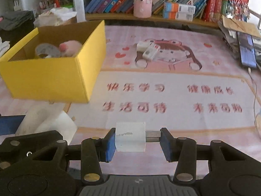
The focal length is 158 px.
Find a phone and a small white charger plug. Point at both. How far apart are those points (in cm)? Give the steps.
Phone: pixel (247, 51), depth ≈ 47.1 cm
Small white charger plug: pixel (130, 136), depth ≈ 13.0 cm
Difference in the image plane ≈ 45.6 cm
Depth difference = 47.1 - 13.0 = 34.1 cm
Distance = √(difference in the image plane² + depth difference²) = √(45.6² + 34.1²) = 56.9 cm
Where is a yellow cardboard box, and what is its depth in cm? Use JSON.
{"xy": [52, 77], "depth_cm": 28.5}
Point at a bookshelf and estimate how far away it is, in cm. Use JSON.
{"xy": [164, 1], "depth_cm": 66.1}
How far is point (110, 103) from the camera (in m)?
0.34
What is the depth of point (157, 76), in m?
0.42
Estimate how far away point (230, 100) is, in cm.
35.7
